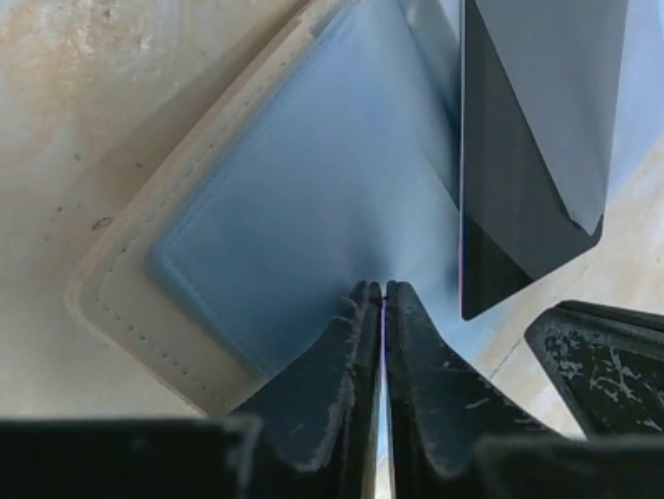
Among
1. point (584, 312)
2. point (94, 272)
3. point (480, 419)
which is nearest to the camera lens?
point (480, 419)

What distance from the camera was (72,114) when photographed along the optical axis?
0.108m

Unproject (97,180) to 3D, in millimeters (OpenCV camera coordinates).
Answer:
(-36, -11, 114)

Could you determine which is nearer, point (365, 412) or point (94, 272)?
point (365, 412)

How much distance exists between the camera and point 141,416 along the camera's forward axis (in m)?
0.139

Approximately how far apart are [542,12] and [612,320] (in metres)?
0.072

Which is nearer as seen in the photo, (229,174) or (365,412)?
(365,412)

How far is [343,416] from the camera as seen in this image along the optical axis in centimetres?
8.0

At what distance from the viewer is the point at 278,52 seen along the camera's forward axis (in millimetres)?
120

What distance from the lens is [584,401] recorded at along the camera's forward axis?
16.9cm

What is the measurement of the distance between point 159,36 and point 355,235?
2.11 inches

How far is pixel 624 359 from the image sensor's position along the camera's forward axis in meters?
0.157

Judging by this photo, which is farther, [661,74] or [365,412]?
[661,74]

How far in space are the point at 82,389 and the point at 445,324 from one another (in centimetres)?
8.1

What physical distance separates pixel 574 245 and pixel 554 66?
0.051 meters

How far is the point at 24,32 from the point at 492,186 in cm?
9.6

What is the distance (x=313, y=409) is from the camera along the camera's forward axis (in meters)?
0.082

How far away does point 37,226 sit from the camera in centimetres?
11.1

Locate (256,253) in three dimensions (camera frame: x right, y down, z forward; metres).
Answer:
(-0.013, 0.001, 0.129)

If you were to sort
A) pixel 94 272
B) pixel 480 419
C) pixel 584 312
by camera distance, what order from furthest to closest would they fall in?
pixel 584 312, pixel 94 272, pixel 480 419

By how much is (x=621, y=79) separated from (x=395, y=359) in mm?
109

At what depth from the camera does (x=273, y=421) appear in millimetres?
79

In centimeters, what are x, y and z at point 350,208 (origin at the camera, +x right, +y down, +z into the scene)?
(0.4, -0.8, 13.9)
